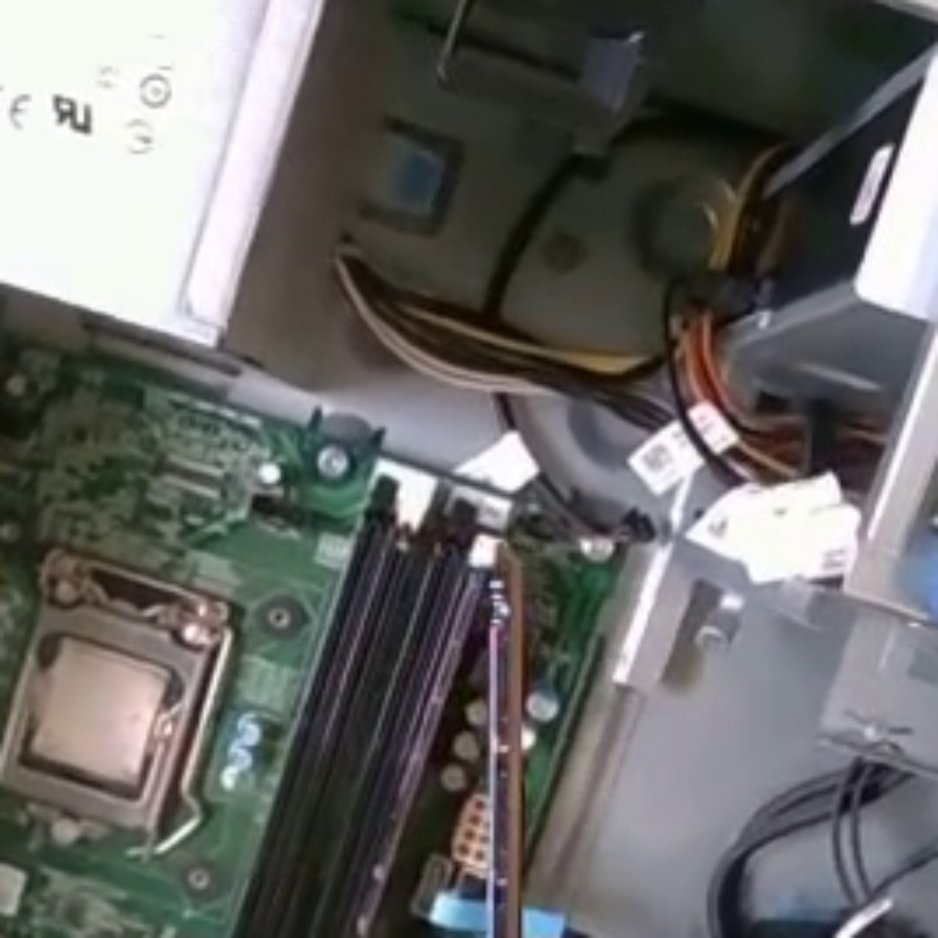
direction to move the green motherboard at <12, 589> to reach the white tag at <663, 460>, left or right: right
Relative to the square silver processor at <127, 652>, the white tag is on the right in the image.
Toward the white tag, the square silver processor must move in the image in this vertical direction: up.
